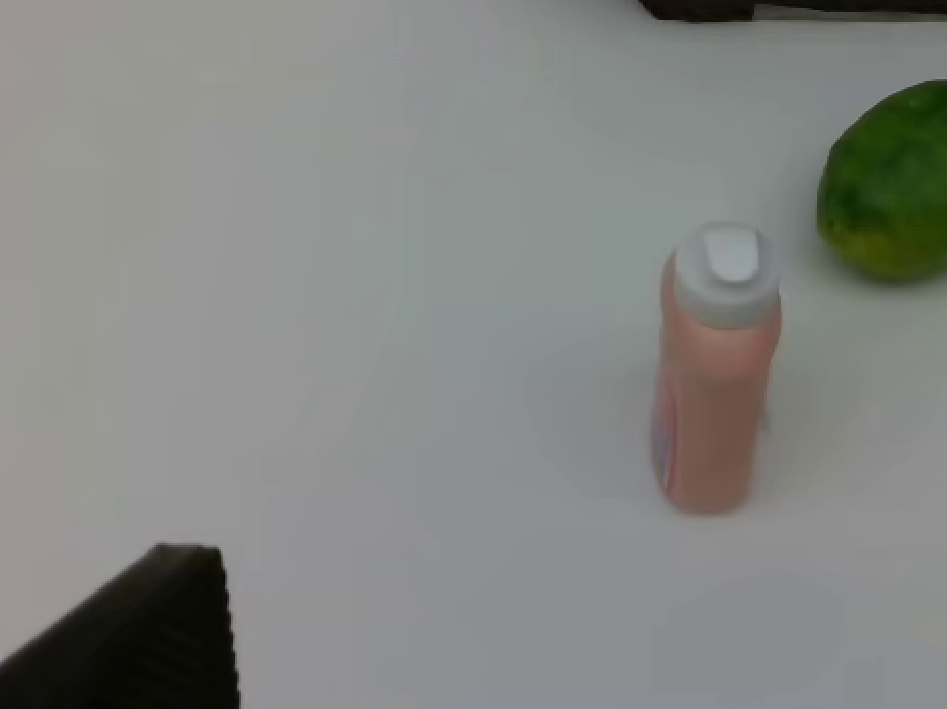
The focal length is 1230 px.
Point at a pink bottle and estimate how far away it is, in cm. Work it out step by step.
Location: (718, 371)
Opposite edges: (659, 364), (768, 371)
Size in pixels = sqrt((768 - 659)**2 + (371 - 364)**2) = 109 px
Real size ~ 3.2 cm
Distance from the camera = focal length * real size / size in pixels = 1230 * 3.2 / 109 = 36.1 cm
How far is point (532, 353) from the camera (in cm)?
43.6
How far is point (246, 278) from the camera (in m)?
0.457
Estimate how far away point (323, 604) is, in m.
0.378
